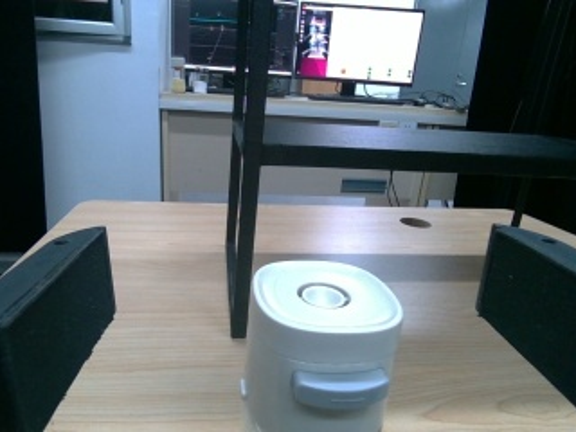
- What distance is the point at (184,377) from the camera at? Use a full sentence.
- From the viewpoint of this photo, the point at (184,377) is 267 mm away.
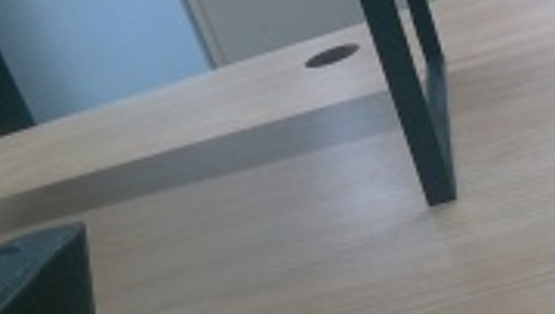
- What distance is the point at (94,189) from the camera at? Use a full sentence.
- From the viewpoint of this photo, the point at (94,189) is 471 mm away.
